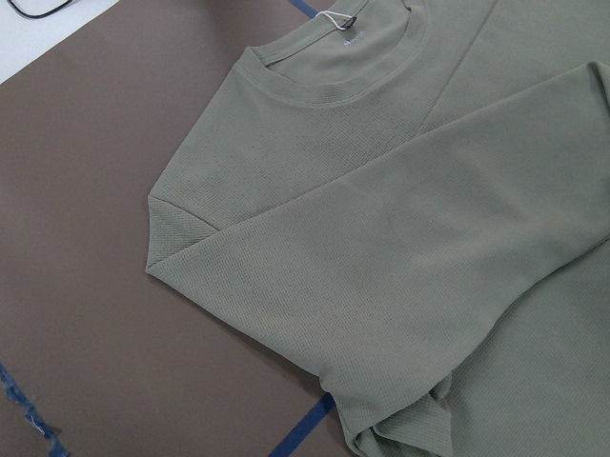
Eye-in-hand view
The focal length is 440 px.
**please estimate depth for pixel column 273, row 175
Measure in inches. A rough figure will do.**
About 15in

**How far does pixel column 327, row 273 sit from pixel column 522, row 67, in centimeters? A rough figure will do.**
About 26cm

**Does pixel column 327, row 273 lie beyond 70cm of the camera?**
Nope

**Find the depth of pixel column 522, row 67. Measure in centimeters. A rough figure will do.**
About 40cm

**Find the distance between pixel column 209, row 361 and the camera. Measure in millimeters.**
About 320mm

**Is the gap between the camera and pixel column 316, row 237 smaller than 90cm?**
Yep

